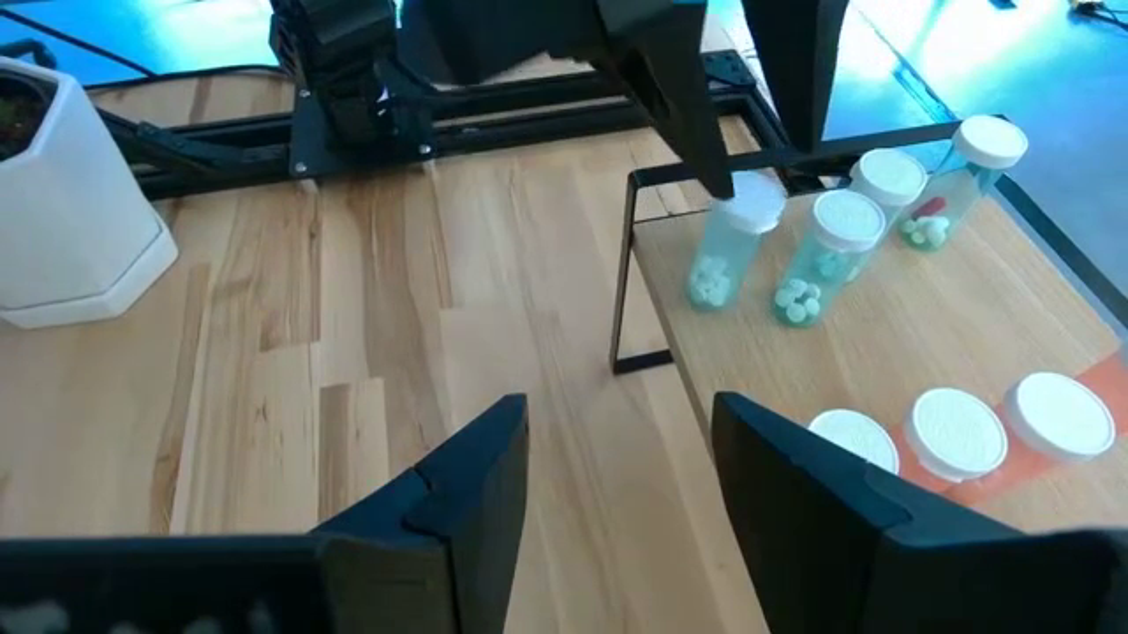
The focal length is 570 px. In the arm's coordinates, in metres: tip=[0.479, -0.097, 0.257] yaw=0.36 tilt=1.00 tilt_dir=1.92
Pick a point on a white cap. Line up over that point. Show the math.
White cap: pixel (989, 140)
Spot straight below the gripper: (593, 631)
Error right in the picture ≈ 0.169 m
Error up in the picture ≈ 0.157 m
Picture right, in the arm's axes = (cos(yaw), sin(yaw)) = (cos(0.36), sin(0.36)) = (0.936, 0.352)
Picture up, in the arm's axes = (-sin(yaw), cos(yaw)) = (-0.352, 0.936)
Move = error right × picture right + error up × picture up = 0.169 × (0.936, 0.352) + 0.157 × (-0.352, 0.936) = (0.103, 0.206) m
New position = tip + move = (0.479, -0.097) + (0.103, 0.206) = (0.582, 0.109) m
Length of the move = √(0.103² + 0.206²) = 0.230 m
Lined up already (within 0.02 m)? 0.230 ≥ 0.02, so no
